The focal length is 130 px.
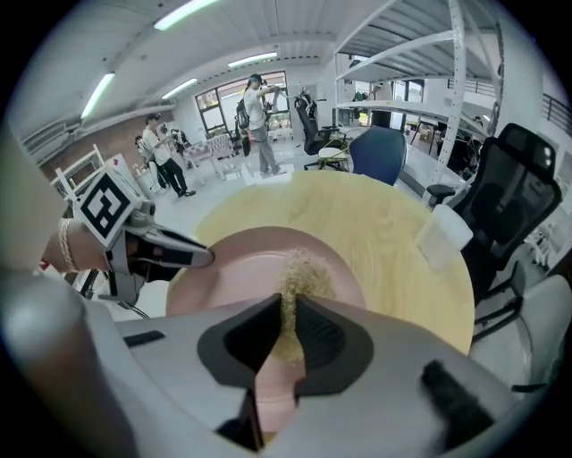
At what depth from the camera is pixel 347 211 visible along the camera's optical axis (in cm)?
26.7

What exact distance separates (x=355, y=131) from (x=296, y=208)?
1870mm

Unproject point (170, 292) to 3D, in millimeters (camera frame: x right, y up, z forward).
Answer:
(-184, -99, 155)

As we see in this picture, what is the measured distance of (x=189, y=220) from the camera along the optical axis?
1.759 m

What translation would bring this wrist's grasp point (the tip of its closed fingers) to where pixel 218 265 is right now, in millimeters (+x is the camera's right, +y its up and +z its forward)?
(-109, -7, 95)

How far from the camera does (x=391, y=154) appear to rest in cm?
67.2

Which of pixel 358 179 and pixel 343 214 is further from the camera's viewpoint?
pixel 358 179

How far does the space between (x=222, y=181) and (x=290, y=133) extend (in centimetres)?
346.0

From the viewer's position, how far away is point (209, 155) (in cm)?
203.3

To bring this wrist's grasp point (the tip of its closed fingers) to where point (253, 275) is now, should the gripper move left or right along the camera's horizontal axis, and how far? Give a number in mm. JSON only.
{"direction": "left", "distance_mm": 47}

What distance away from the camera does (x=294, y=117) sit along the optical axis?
12.736ft

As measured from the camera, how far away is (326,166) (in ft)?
7.054

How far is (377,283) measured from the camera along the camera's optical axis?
0.162 metres

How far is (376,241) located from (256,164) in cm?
326.3

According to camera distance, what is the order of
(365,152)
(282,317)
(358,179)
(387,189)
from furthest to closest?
(365,152) > (358,179) > (387,189) > (282,317)

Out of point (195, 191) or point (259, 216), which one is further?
point (195, 191)

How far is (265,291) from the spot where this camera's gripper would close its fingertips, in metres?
0.078

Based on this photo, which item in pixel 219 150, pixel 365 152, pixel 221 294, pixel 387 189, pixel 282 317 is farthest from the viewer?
pixel 219 150

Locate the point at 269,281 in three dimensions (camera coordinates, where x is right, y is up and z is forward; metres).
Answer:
(-0.028, -0.075, 0.181)

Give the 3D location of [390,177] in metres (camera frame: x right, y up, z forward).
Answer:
(0.668, 0.338, 0.741)

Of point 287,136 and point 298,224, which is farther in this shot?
point 287,136

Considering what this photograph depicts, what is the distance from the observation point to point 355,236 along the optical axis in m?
0.221

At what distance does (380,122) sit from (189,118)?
567.0 centimetres

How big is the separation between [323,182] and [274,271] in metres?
0.277

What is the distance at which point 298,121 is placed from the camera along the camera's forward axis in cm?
396.8

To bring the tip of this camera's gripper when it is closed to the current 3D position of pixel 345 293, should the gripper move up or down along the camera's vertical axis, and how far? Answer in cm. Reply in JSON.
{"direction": "down", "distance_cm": 3.2}

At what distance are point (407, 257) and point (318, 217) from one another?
17.7cm
